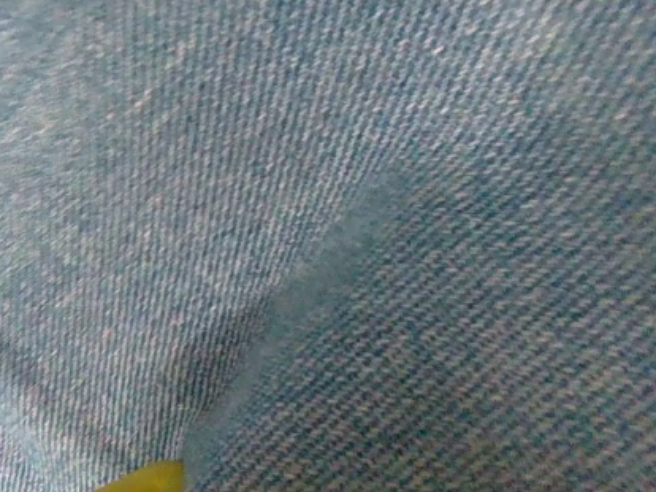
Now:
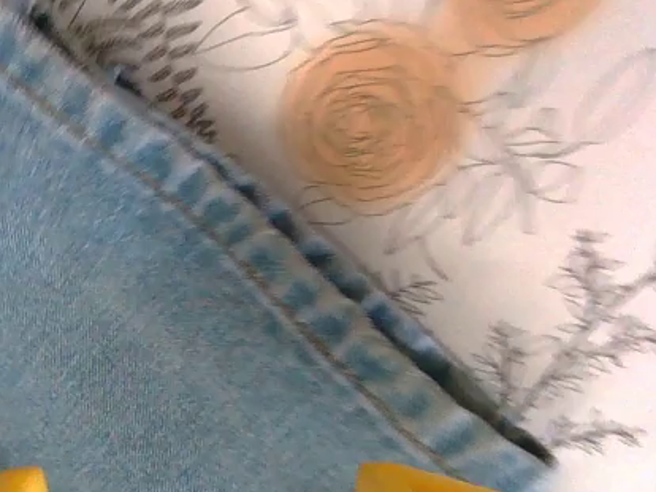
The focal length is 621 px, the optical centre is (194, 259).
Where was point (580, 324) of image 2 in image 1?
out of view
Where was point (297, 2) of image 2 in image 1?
out of view
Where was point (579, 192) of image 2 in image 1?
out of view
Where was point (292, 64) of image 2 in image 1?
out of view
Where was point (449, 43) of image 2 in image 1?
out of view
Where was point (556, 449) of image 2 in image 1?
out of view
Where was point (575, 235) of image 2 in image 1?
out of view
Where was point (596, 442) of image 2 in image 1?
out of view
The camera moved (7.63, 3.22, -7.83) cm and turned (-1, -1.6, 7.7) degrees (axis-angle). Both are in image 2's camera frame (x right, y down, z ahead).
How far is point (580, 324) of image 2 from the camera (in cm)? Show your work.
In image 1: out of view, so can't triangulate
Depth ≈ 13.4 cm
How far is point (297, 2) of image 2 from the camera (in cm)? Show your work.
In image 1: out of view, so can't triangulate
Depth ≈ 13.9 cm
